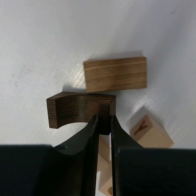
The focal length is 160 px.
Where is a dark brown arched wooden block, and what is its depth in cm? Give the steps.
Location: (79, 109)
Edge pixels: (47, 109), (112, 115)
Apparent span = sqrt((112 - 47)**2 + (115 - 109)**2) = 65 px
Physical span ~ 6.1 cm
Depth = focal length * physical span / apparent span = 160 * 6.1 / 65 = 15.0 cm
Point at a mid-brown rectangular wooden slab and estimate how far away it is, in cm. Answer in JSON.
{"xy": [115, 73], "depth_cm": 15.1}
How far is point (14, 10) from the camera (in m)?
0.15
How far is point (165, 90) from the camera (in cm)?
17.0
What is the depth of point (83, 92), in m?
0.17
